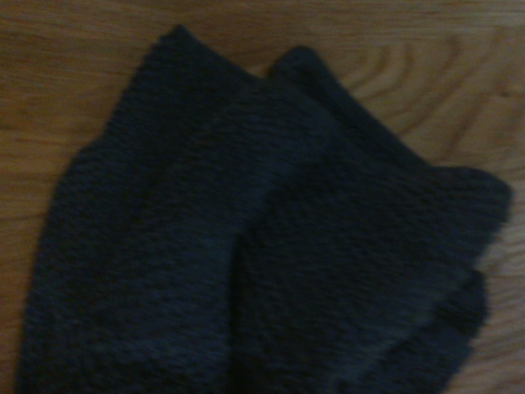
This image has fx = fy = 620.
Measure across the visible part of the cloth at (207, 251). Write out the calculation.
True size ≈ 17.1 cm
Endpoints: (46, 224), (483, 299)
Size in the image = √((483 − 46)² + (299 − 224)²) = 443 px
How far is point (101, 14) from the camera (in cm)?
27.1
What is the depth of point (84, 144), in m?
0.26
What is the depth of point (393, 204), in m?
0.22
